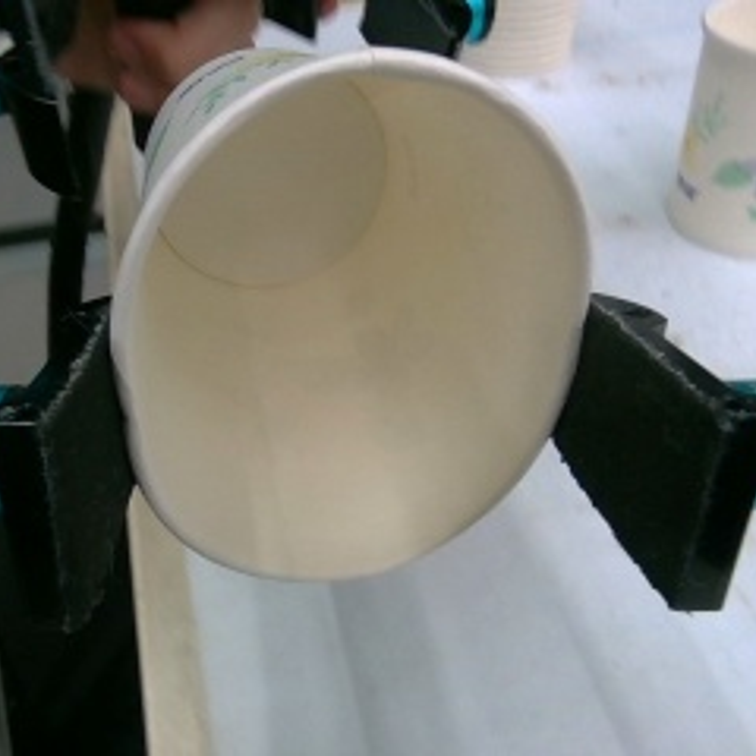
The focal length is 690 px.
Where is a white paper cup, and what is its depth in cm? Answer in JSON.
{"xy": [348, 310], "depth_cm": 14.5}
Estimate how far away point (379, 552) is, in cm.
10.3
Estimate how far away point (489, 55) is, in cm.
40.3
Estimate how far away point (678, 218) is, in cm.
28.7
